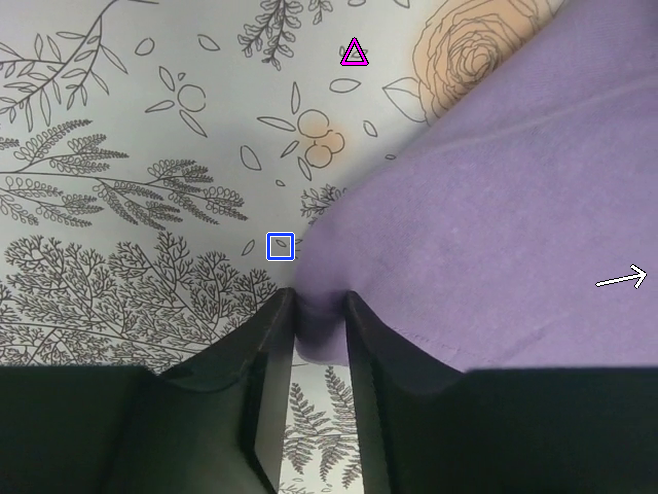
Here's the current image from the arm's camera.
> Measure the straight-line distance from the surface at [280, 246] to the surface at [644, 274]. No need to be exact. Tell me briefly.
13 centimeters or so.
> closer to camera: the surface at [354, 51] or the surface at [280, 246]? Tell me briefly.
The surface at [354, 51], I think.
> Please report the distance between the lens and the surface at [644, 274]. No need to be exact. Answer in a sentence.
It's 14 centimeters away.
